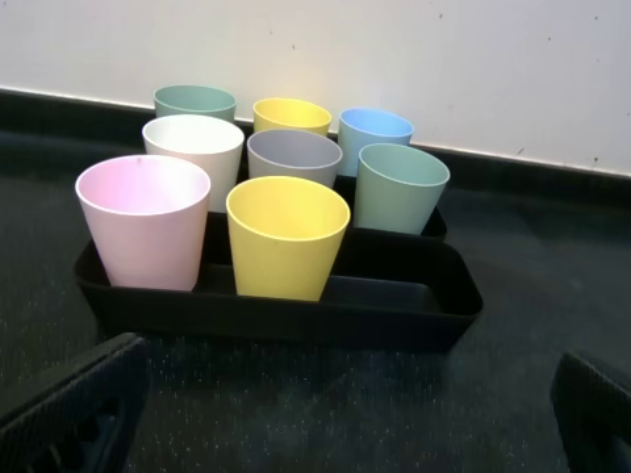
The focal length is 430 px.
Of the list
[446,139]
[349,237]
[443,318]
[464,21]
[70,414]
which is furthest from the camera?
[446,139]

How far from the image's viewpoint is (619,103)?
1.598 feet

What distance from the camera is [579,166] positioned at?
527 mm

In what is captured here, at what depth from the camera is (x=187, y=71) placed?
0.445 metres

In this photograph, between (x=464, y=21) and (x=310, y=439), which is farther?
(x=464, y=21)

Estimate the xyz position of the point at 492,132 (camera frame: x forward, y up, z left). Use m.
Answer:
(0.494, 0.123, -0.208)

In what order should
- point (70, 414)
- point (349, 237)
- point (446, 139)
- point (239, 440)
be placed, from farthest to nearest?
point (446, 139) > point (349, 237) > point (239, 440) > point (70, 414)

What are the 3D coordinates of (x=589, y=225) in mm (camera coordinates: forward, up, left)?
(538, 14, -356)

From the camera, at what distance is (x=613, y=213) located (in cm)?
55.2

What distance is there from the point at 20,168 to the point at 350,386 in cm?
38.7

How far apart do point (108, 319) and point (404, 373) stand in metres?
0.196

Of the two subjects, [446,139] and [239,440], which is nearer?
[239,440]

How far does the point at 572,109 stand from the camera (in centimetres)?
48.7

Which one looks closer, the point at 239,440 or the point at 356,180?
the point at 239,440

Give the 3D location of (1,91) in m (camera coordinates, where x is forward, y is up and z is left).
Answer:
(0.452, 0.152, 0.327)

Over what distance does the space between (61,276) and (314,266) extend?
0.194m

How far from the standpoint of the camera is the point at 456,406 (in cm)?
26.8

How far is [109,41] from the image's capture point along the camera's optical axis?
43.5 centimetres

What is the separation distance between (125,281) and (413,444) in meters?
0.201

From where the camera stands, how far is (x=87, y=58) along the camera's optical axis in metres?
0.443

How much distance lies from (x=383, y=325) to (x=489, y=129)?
32.0 centimetres

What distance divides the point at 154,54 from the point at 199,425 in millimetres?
369

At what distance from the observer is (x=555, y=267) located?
0.431 metres
